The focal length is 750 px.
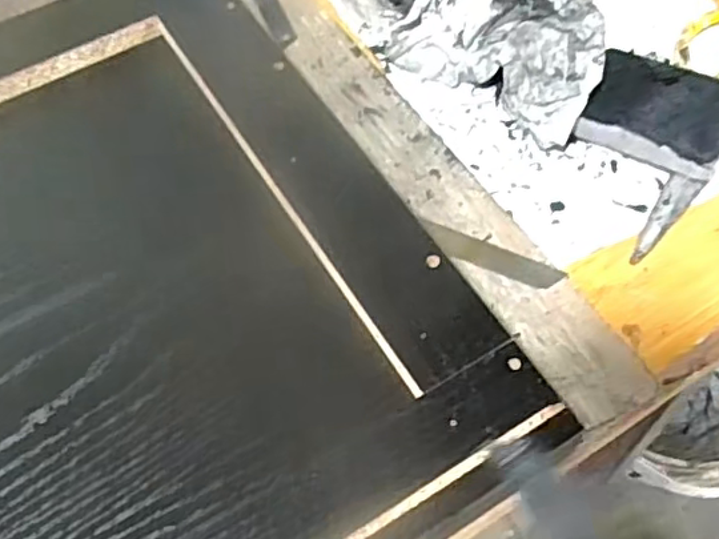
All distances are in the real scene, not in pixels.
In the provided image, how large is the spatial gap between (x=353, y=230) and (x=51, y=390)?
0.161 meters

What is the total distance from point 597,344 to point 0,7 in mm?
496

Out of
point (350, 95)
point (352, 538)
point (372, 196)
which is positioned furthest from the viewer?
point (350, 95)

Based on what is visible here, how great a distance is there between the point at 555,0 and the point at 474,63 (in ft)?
0.232

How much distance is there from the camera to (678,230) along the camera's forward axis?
0.443 meters

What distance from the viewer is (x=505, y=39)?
497 millimetres

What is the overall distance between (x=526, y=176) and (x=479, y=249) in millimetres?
75

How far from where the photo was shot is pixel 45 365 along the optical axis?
364 millimetres

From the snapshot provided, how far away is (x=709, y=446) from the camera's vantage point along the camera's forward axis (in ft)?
3.246

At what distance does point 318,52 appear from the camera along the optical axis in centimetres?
53.5

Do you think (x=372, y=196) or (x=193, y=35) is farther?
(x=193, y=35)

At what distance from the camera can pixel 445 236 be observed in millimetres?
444

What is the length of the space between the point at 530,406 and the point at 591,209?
183 millimetres

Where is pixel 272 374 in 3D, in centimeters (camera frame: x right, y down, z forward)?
(-4.0, 4.9, 35.2)

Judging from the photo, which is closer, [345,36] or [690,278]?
[690,278]

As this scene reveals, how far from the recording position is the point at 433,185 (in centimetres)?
46.5

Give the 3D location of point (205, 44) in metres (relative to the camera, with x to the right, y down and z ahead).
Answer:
(-0.093, -0.137, 0.457)

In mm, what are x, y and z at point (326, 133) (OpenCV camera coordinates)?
(-17, -74, 405)

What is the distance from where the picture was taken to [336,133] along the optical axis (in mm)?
405

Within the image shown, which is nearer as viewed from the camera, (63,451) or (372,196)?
(63,451)

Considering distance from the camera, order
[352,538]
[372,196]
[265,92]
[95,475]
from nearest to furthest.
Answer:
[352,538] → [95,475] → [372,196] → [265,92]

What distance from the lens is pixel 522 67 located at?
473 millimetres

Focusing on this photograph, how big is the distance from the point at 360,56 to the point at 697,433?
0.753 m
